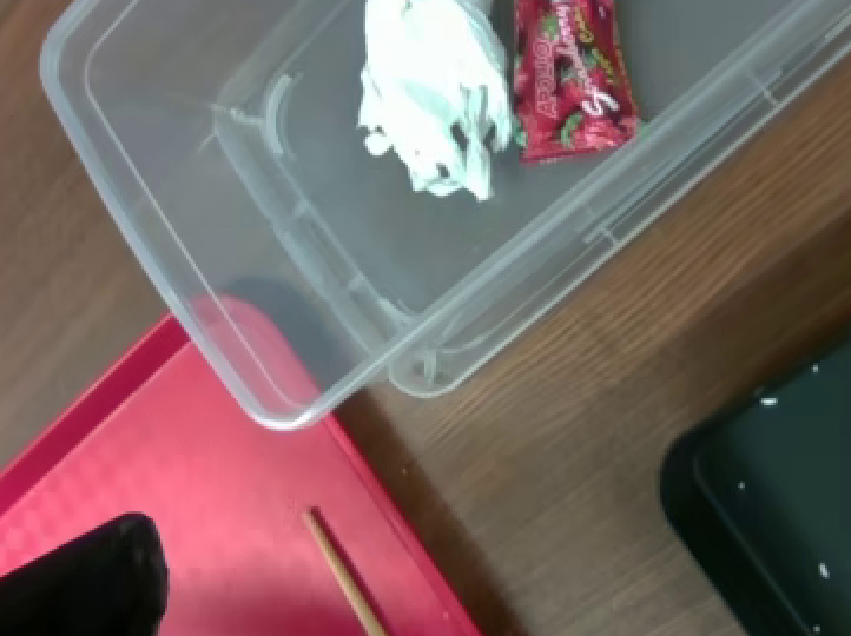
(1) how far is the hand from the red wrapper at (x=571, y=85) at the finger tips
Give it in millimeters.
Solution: 243
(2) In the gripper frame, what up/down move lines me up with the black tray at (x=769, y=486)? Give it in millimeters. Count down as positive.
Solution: 133
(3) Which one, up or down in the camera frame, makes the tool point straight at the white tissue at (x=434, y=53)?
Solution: up
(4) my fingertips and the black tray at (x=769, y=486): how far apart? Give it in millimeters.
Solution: 237
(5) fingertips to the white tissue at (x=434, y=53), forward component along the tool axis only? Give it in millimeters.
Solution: 255
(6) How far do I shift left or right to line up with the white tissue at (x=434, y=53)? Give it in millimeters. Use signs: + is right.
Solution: -41
